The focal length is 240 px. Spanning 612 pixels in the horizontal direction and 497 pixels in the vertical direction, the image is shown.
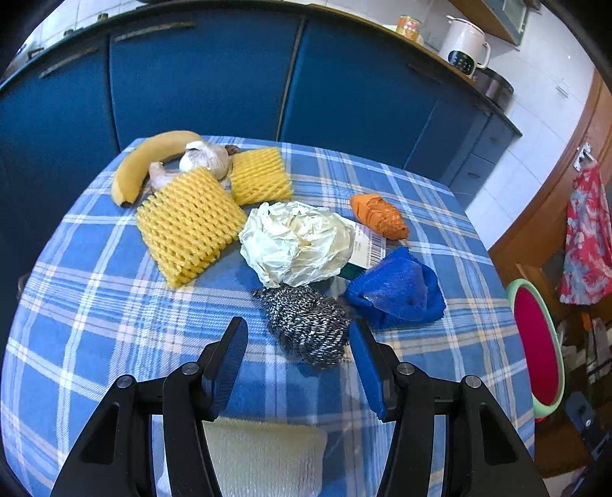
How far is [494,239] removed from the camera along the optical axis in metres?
1.043

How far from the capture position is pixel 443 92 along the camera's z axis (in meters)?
0.486

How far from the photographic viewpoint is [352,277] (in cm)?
18.2

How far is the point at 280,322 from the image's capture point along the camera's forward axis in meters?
0.128

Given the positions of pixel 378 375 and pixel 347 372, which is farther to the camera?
pixel 347 372

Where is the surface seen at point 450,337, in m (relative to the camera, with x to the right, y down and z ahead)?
(0.135, 0.068, 0.173)

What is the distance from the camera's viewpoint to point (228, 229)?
0.167m

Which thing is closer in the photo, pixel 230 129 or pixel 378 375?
pixel 378 375

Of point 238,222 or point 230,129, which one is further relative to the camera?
point 230,129

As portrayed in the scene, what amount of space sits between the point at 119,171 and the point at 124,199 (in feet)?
0.129

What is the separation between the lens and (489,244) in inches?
42.55

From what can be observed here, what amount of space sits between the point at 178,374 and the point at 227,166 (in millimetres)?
212

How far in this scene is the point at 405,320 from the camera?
15.2 cm

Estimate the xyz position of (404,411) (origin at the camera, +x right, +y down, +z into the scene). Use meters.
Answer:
(0.031, 0.045, 0.055)

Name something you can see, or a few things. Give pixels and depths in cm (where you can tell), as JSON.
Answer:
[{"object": "banana peel", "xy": [149, 161], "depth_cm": 20.5}, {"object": "blue plaid table", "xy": [96, 291]}, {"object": "crumpled white wrapper", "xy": [297, 243], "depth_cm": 12.2}, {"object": "blue cloth", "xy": [398, 293], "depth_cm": 14.7}, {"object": "steel wool scrubber", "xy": [310, 325], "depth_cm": 12.2}, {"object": "orange crumpled bag", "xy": [379, 216], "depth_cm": 17.9}]

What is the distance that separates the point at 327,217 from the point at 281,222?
0.089 feet

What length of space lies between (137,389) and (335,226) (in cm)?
12.4

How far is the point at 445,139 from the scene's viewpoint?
663mm
